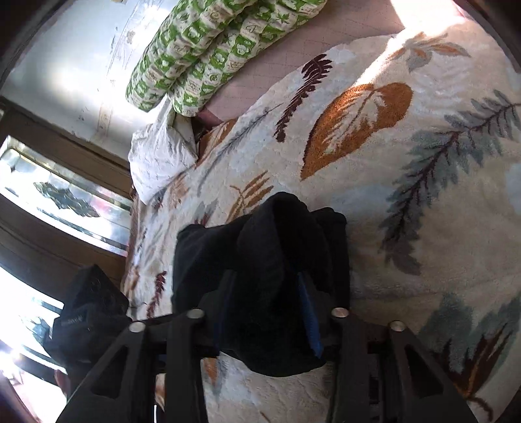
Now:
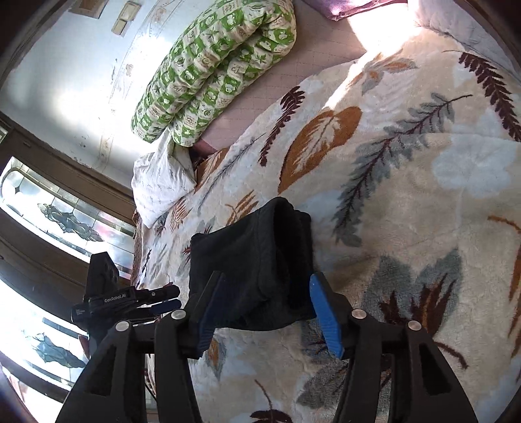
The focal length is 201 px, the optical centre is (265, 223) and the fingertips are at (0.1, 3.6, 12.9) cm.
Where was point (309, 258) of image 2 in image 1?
[338, 278]
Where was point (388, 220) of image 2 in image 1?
[455, 242]
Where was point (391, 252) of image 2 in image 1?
[456, 288]
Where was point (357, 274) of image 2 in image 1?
[410, 312]
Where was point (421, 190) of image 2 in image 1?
[494, 209]
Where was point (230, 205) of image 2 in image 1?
[236, 187]
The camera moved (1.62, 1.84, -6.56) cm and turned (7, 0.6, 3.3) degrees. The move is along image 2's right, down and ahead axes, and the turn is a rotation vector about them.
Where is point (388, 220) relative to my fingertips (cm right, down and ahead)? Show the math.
In image 1: (455, 242)
Lens distortion: too large to triangulate
Estimated depth ≈ 14.8 cm
Right of the camera ≈ 10.5 cm
Down from the camera ≈ -0.3 cm
Offset = (right, down, depth) − fingertips = (10.5, -0.3, 14.8) − (0.1, 3.6, 12.9) = (10.4, -3.9, 1.9) cm
Is that point where the fingertips would close? no
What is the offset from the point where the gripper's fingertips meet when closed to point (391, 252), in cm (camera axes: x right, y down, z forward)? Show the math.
In image 1: (456, 288)
Lens distortion: too large to triangulate
Estimated depth ≈ 13.6 cm
Right of the camera ≈ 10.0 cm
Down from the camera ≈ 2.3 cm
Offset = (right, down, depth) − fingertips = (10.0, 2.3, 13.6) − (0.1, 3.6, 12.9) = (9.9, -1.3, 0.7) cm
Is that point where the fingertips would close? no
